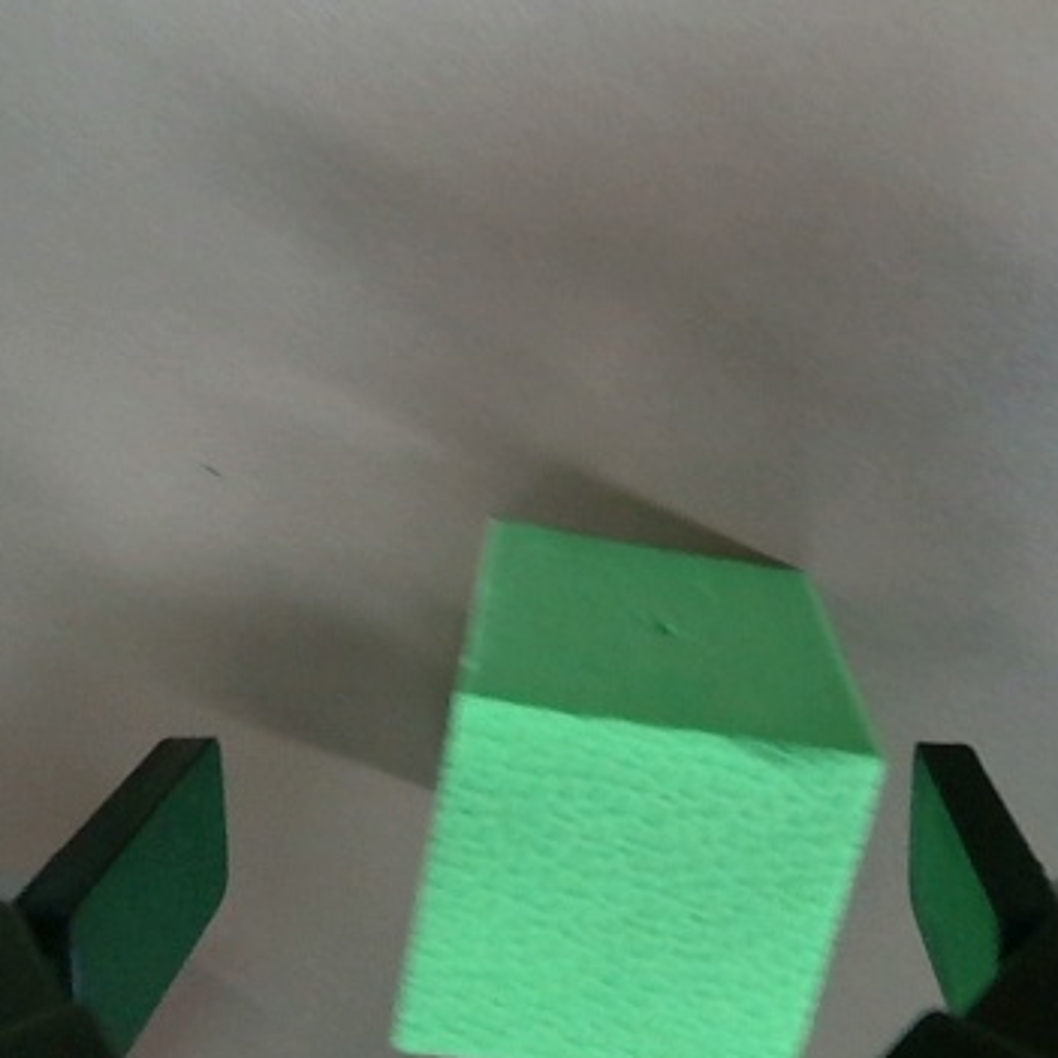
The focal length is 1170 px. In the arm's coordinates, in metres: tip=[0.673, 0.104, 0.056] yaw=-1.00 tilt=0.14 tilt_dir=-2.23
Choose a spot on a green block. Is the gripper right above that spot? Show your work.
Green block: at (661, 761)
Spot straight below the gripper: (566, 810)
Error right in the picture ~ 0.014 m
Error up in the picture ~ 0.007 m
Picture right, in the arm's axes = (cos(yaw), sin(yaw)) = (cos(-1.00), sin(-1.00)) = (0.540, -0.841)
Picture up, in the arm's axes = (-sin(yaw), cos(yaw)) = (0.841, 0.540)
Move = error right * picture right + error up * picture up = 0.014 * (0.540, -0.841) + 0.007 * (0.841, 0.540) = (0.013, -0.008) m
Target = tip + move = (0.673, 0.104) + (0.013, -0.008) = (0.686, 0.096) m
Length of the move = sqrt(0.013**2 + (-0.008)**2) = 0.015 m
Lined up (within 0.02 m)? 0.015 < 0.02, so yes
